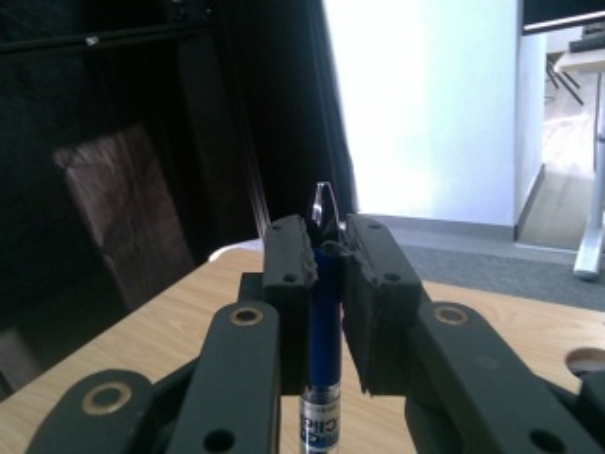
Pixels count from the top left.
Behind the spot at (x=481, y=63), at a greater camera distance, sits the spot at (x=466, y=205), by 0.26 meters.
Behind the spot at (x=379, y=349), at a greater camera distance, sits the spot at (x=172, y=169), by 1.36 meters.
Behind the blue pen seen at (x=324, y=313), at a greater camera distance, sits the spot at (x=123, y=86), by 1.16 meters.
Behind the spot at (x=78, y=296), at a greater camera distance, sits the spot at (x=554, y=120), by 1.95 meters.
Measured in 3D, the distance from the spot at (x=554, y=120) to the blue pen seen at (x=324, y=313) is 3.71 meters.
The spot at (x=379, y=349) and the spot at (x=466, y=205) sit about 1.85 meters from each other.
